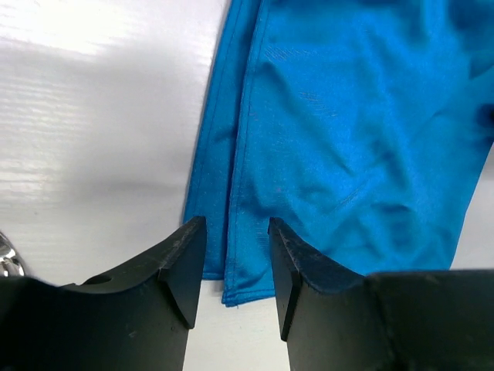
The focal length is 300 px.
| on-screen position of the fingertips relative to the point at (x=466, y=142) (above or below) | below |
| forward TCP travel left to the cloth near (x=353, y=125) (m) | 0.082 |
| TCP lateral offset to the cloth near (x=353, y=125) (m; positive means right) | +0.078 |
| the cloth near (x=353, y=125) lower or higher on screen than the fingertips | higher |
